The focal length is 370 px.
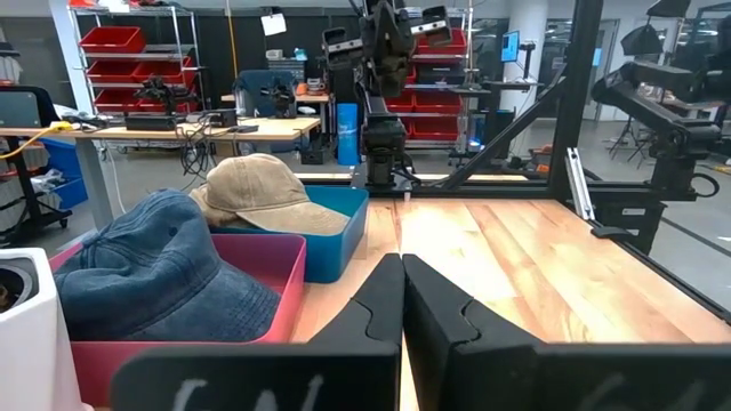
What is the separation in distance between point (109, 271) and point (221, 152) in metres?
2.306

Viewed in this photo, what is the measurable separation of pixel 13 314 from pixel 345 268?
0.349 metres

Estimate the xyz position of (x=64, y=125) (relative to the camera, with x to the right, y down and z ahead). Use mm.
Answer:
(-1756, -485, 2109)

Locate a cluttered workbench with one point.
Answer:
[126,133]

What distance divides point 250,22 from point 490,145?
518.2cm

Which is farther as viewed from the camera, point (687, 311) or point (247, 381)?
point (687, 311)

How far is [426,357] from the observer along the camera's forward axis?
76 mm

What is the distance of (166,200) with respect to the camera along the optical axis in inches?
14.13

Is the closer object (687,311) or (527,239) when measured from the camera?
(687,311)

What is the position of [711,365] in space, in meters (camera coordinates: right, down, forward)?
(0.032, 0.015, 0.034)

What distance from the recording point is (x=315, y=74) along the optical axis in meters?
5.170

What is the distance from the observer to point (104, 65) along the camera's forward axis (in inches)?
188.83

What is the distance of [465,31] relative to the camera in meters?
4.609

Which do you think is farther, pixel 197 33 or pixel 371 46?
pixel 197 33

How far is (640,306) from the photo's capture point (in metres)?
0.424

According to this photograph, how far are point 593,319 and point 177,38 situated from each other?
5.696 metres

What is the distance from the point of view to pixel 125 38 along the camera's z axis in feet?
15.434

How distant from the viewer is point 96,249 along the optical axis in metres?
0.330
